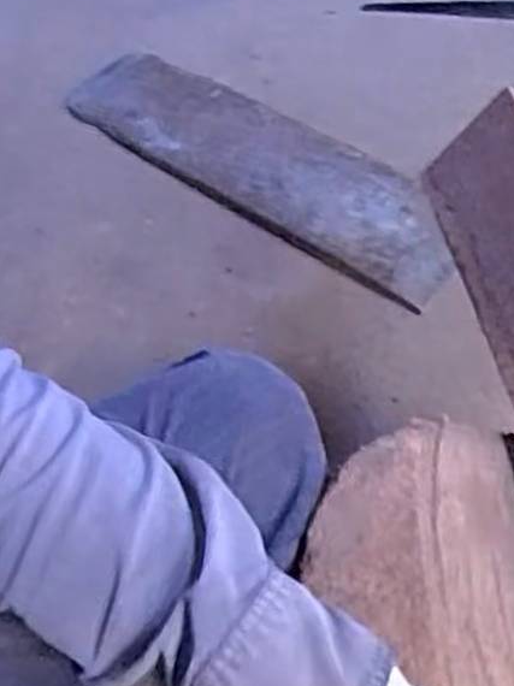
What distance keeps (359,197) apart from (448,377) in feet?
0.968

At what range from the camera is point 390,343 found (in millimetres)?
1060

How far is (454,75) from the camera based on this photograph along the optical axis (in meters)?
1.366

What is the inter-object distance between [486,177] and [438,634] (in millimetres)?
398

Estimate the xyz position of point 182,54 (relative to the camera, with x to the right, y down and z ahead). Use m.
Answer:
(-0.133, -0.510, 1.565)

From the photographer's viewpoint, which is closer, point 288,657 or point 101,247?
point 288,657

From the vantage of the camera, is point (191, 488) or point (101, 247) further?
point (101, 247)

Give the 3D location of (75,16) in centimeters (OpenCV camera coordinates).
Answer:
(-35.3, -63.5, 172.7)

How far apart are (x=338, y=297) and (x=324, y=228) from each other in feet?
0.369

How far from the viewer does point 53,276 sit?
4.087ft

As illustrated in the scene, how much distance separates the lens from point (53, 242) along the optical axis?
127.7 cm

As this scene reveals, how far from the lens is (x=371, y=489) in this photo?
22.55 inches

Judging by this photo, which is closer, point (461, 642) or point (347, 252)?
point (461, 642)

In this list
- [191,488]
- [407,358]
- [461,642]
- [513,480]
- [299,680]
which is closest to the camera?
[299,680]

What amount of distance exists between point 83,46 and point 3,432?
1.343 m

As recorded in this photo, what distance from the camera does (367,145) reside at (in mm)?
1255

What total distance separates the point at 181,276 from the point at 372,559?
2.295 ft

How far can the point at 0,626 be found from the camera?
1.483 feet

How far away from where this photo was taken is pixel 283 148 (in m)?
1.255

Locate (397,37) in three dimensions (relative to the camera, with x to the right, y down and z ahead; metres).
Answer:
(0.232, -0.504, 1.439)

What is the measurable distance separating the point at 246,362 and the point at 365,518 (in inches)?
5.36

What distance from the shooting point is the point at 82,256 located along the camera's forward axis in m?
1.255

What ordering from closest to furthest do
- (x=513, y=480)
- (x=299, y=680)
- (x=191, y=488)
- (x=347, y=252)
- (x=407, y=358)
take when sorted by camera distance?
(x=299, y=680) < (x=191, y=488) < (x=513, y=480) < (x=407, y=358) < (x=347, y=252)
